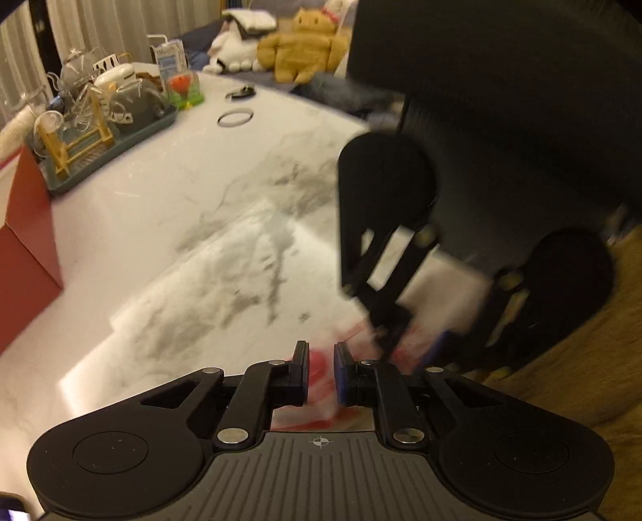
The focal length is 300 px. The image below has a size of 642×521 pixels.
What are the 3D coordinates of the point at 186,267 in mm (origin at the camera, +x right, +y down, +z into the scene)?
(-114, -8, 236)

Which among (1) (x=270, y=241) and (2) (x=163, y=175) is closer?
(1) (x=270, y=241)

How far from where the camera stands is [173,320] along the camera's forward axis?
0.212m

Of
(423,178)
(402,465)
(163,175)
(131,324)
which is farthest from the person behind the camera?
(163,175)

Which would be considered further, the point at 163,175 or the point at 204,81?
the point at 204,81

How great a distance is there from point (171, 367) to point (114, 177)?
0.903 feet

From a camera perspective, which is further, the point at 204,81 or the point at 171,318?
the point at 204,81

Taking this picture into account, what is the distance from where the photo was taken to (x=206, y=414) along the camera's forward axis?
74mm

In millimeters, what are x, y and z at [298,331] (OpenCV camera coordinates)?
(-16, 38, 208)

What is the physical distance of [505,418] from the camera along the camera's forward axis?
60 millimetres

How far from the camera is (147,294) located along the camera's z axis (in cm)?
22.4

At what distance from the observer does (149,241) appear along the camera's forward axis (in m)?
0.251

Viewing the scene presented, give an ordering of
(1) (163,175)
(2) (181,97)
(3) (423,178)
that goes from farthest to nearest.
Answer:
(2) (181,97) > (1) (163,175) > (3) (423,178)

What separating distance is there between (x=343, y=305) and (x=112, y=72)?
548 millimetres

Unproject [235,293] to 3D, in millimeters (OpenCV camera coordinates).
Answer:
(-66, 12, 224)

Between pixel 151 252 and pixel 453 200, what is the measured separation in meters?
0.248

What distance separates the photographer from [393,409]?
0.071m

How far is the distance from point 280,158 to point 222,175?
6.5 cm

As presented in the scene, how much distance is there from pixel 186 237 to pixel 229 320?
9.5 centimetres

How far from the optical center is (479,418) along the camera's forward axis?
6.2cm

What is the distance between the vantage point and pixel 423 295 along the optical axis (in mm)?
221

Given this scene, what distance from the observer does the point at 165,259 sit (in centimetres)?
24.1

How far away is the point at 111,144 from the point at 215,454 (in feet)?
1.572
